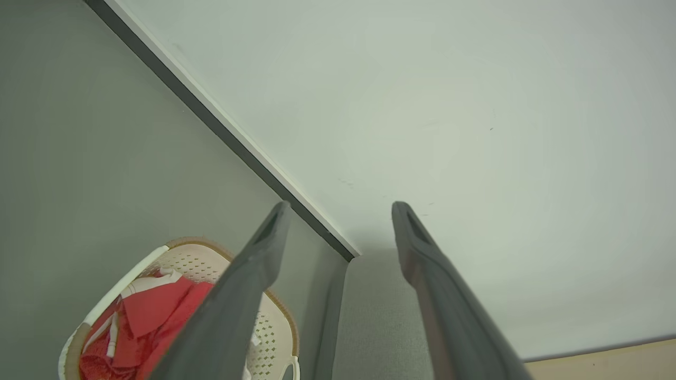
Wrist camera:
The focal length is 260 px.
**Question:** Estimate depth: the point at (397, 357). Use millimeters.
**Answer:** 504 millimeters.

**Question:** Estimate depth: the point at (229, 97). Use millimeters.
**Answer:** 596 millimeters.

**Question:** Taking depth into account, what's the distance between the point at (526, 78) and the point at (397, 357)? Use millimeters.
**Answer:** 623 millimeters.

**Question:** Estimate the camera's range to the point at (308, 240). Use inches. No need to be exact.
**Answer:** 32 inches.

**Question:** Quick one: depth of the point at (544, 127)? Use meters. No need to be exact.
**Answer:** 0.56 meters.

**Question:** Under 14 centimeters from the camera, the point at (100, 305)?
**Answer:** No.

